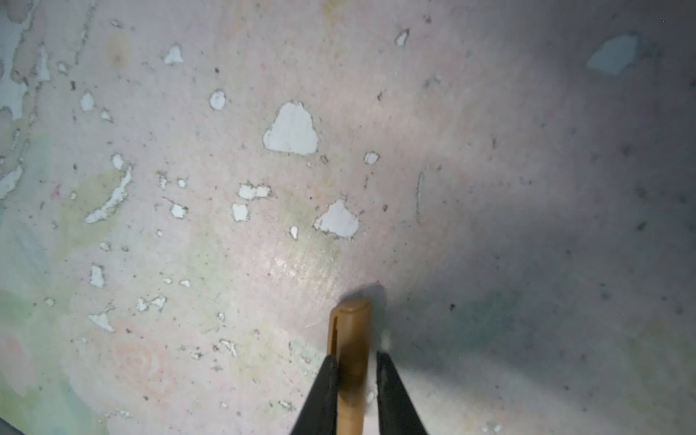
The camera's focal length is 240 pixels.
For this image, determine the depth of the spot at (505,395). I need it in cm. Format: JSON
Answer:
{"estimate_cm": 9.6}
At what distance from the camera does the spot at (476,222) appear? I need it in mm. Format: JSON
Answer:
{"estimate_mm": 85}
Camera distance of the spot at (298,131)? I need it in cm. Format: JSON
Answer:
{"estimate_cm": 9.0}
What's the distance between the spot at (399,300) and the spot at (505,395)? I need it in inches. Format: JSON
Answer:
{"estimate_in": 2.1}
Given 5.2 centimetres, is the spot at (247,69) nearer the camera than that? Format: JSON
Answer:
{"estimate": false}
